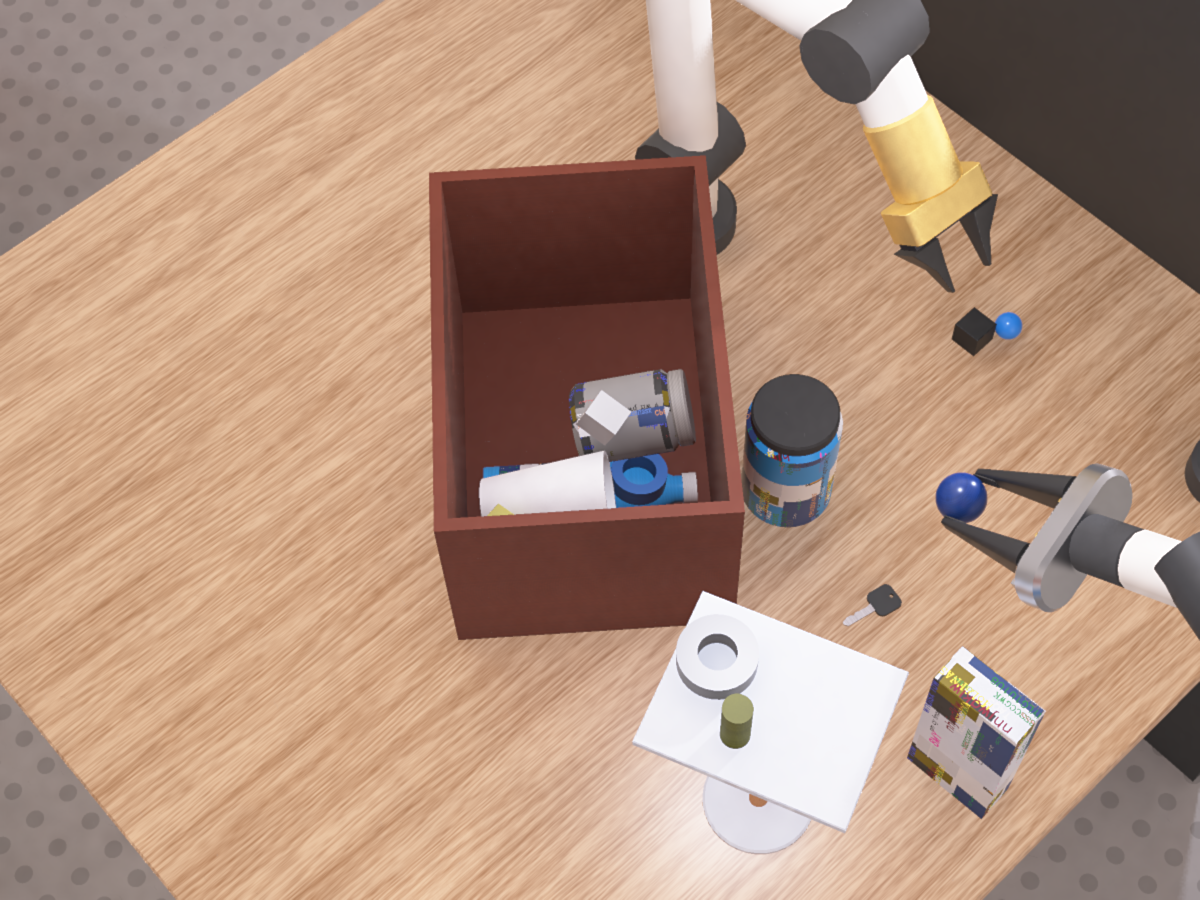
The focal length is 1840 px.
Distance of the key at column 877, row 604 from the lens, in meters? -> about 1.72 m
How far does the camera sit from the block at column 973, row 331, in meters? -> about 1.84 m
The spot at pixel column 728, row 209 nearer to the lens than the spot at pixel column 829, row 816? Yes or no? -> no
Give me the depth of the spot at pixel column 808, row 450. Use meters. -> about 1.65 m
